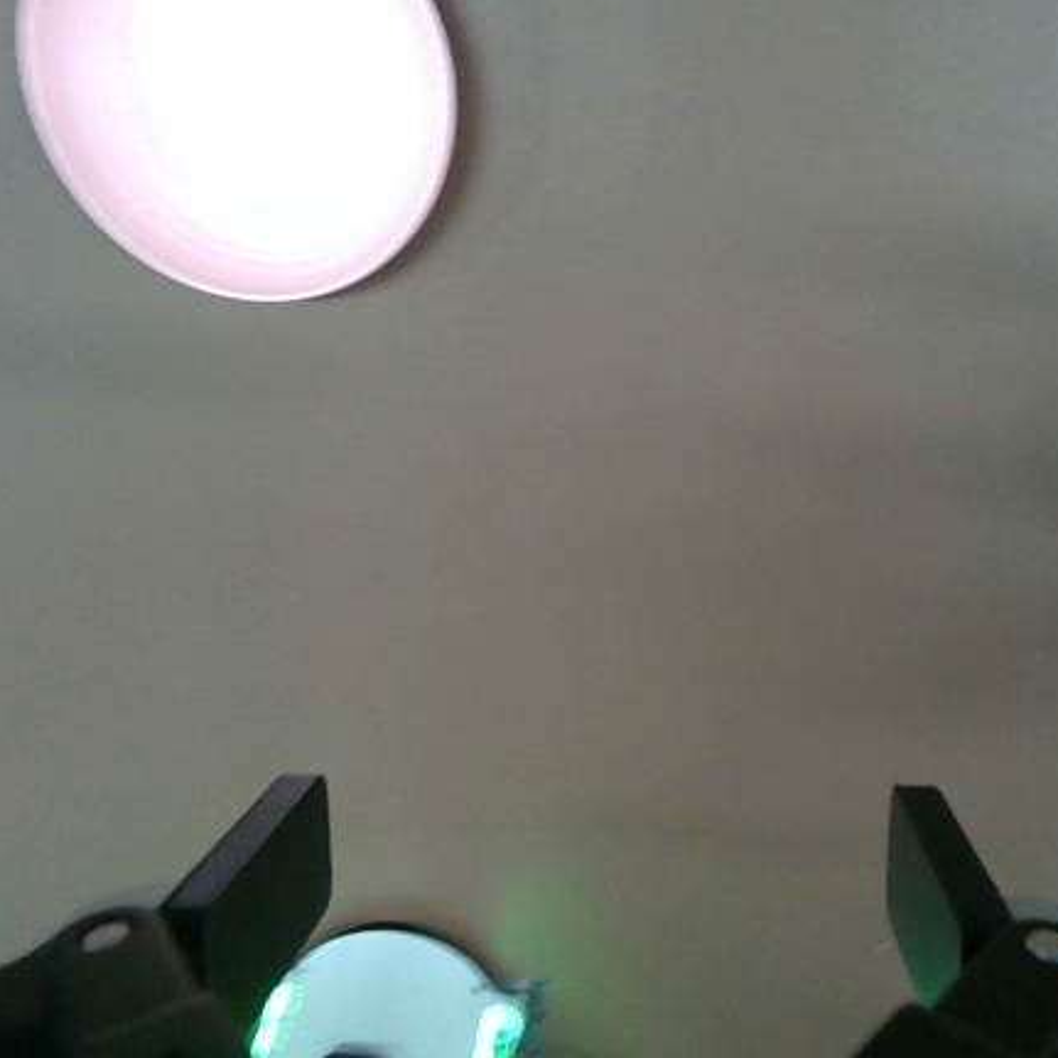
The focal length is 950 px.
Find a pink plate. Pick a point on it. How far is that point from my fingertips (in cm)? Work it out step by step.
Where the fingertips would meet: at (610, 839), depth ≈ 16.4 cm
Pink plate: at (239, 74), depth ≈ 45.5 cm
Ahead = object depth - fingertip depth = 45.5 - 16.4 = 29.1 cm
Right of the fingertips ≈ -19.7 cm
Down from the fingertips ≈ -25.7 cm
Straight-line distance = sqrt(ahead^2 + right^2 + down^2) = sqrt(29.1^2 + (-19.7)^2 + (-25.7)^2) = 43.5 cm
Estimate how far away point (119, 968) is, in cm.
9.8
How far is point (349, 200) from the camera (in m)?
0.47
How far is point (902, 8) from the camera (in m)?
0.45
